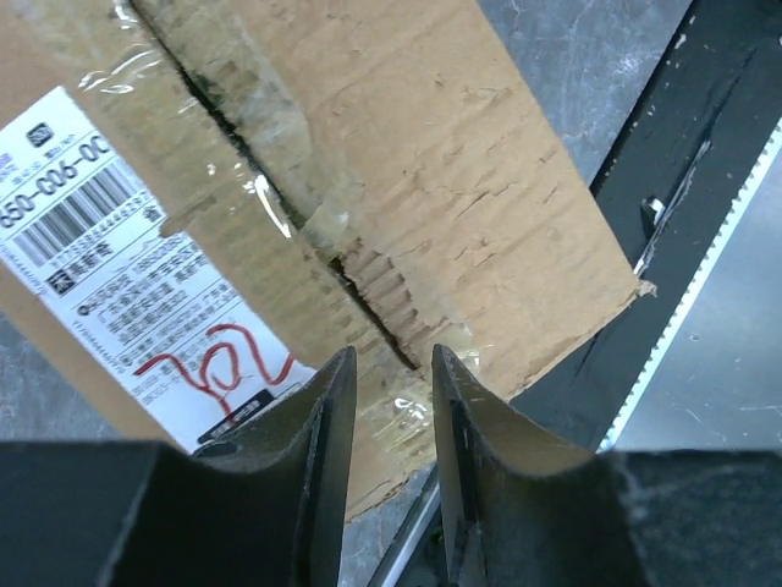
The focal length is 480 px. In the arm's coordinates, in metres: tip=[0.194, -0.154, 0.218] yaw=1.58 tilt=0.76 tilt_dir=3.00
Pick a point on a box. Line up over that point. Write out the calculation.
Box: pixel (433, 219)
Going straight down, the gripper lands at: (384, 338)
Gap right in the image ≈ 0.019 m
Gap up in the image ≈ 0.043 m
Image right, in the arm's axes = (cos(yaw), sin(yaw)) = (cos(1.58), sin(1.58)) = (-0.009, 1.000)
Image up, in the arm's axes = (-sin(yaw), cos(yaw)) = (-1.000, -0.009)
Move = gap right * image right + gap up * image up = 0.019 * (-0.009, 1.000) + 0.043 * (-1.000, -0.009) = (-0.043, 0.019) m
Target = tip + move = (0.194, -0.154) + (-0.043, 0.019) = (0.151, -0.135) m
Length of the move = sqrt((-0.043)^2 + 0.019^2) = 0.047 m
Lined up already (within 0.02 m)? 0.047 >= 0.02, so no
